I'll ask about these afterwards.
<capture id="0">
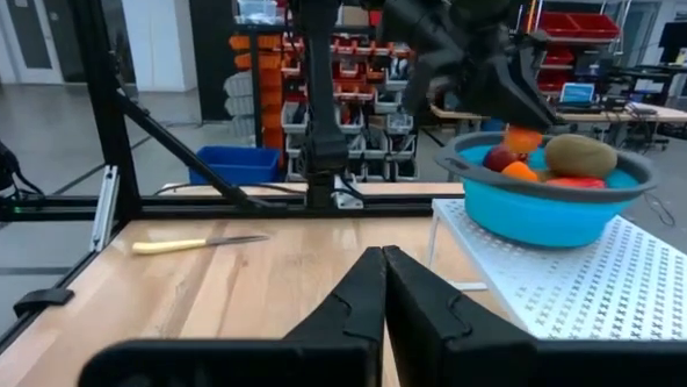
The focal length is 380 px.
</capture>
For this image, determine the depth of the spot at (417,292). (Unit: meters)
0.07 m
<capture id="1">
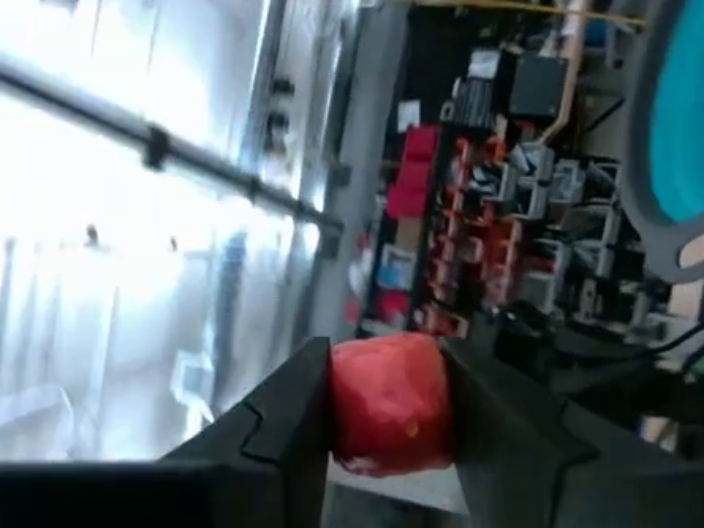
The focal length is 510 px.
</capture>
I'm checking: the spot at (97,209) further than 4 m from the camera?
Nope
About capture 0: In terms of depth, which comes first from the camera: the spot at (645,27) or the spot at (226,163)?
The spot at (226,163)
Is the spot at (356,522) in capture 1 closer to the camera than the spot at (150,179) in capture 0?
Nope
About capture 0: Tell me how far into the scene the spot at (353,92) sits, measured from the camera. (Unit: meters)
2.25 m
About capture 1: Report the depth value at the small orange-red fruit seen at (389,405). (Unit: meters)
0.09 m
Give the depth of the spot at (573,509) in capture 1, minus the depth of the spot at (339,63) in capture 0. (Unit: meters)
-2.17 m
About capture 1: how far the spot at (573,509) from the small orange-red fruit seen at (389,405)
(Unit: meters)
0.03 m
